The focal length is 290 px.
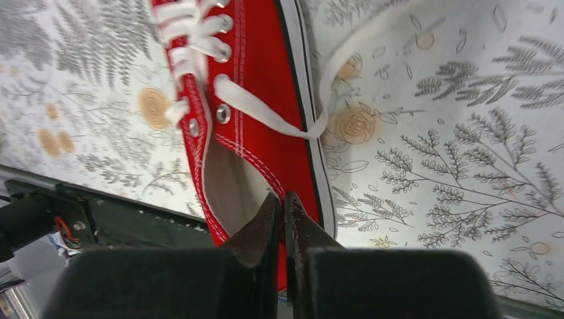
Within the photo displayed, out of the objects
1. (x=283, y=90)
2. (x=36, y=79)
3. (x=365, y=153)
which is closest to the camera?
(x=283, y=90)

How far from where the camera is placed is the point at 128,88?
27.6 centimetres

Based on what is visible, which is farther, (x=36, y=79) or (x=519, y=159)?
(x=36, y=79)

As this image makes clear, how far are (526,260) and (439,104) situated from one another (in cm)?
11.9

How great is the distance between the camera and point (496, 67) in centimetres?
15.4

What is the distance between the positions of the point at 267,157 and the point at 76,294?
11.1 centimetres

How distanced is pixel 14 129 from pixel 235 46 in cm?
43.7

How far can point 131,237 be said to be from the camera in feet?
1.233

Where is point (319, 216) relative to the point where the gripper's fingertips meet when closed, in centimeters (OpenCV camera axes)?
(2.1, 1.3, 1.8)

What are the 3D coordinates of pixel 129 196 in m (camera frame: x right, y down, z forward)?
(-0.187, 0.040, 0.344)

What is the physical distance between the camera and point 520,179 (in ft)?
0.556

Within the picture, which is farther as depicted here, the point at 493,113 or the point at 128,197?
the point at 128,197

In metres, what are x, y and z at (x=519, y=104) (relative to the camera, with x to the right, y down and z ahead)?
(0.129, -0.032, 0.156)

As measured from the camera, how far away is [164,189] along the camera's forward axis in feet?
1.019

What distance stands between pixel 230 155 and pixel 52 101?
0.312 meters

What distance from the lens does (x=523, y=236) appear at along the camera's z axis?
181 millimetres

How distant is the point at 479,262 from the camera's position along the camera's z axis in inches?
7.81

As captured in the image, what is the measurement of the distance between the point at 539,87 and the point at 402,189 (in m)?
0.093

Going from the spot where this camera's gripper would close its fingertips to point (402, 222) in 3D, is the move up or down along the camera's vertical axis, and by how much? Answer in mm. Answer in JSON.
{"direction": "down", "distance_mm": 26}

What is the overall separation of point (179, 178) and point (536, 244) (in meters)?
0.293

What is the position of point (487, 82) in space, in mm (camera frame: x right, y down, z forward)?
(113, -45, 159)

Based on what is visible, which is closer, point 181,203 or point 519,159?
point 519,159

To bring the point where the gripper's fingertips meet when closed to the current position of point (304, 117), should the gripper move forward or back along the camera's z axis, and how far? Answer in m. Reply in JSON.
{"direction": "forward", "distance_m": 0.019}

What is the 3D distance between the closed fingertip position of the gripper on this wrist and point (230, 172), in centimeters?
3.3

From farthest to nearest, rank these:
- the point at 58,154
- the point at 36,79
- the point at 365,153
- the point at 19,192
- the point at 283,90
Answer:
the point at 19,192 → the point at 58,154 → the point at 36,79 → the point at 365,153 → the point at 283,90

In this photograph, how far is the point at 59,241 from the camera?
1.566ft

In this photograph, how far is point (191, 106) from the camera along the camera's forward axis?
14.5cm
